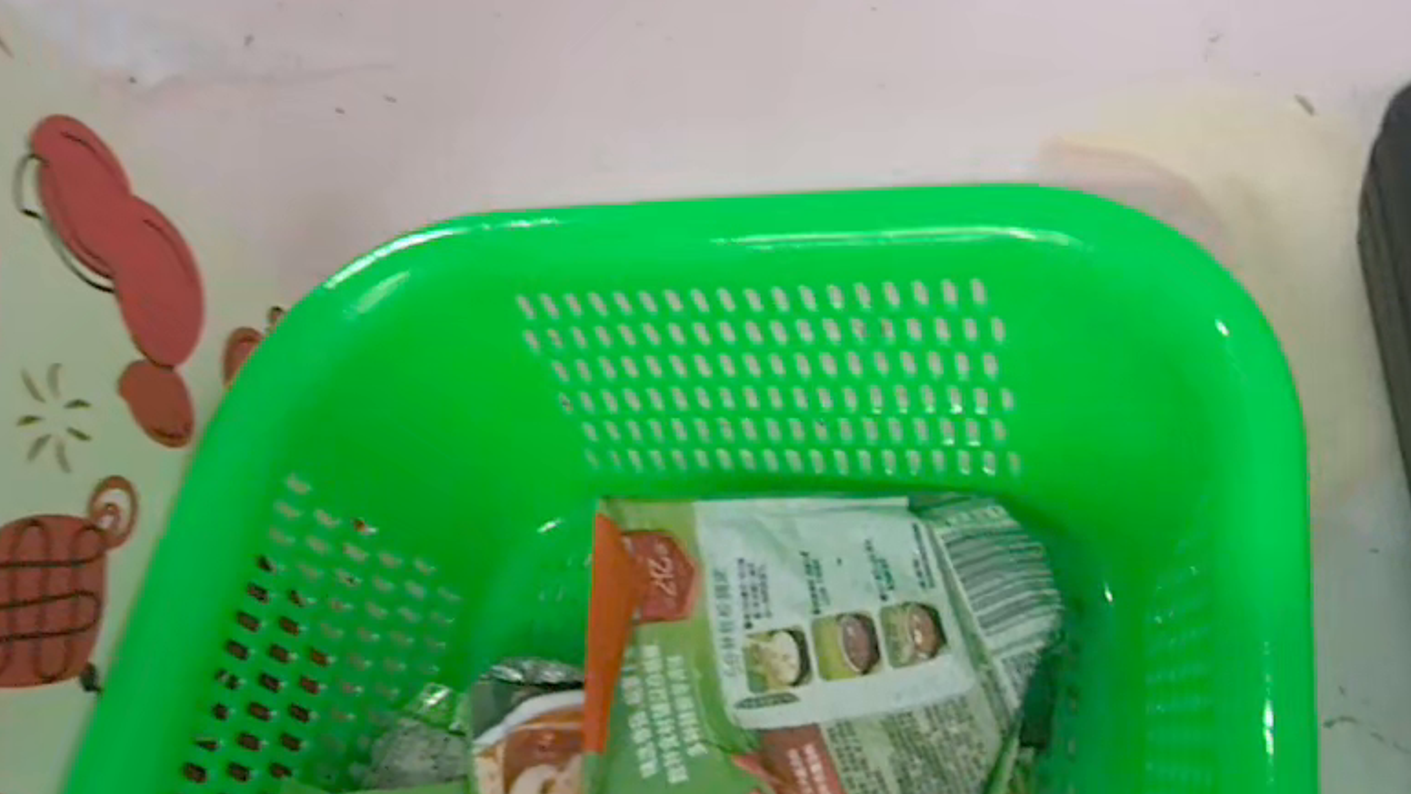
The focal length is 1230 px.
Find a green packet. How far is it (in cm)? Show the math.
Position in the image: (809, 642)
Edges: (583, 749), (1021, 749)
Span in pixels = 1021 - 583 = 438 px
Physical span ≈ 10.4 cm
Depth = focal length · physical span / span in pixels = 1230 · 10.4 / 438 = 29.2 cm
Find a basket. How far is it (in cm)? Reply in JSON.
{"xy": [1016, 345], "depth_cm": 31.5}
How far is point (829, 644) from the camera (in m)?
0.311
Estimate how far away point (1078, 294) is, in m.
0.294
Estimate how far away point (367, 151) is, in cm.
49.9
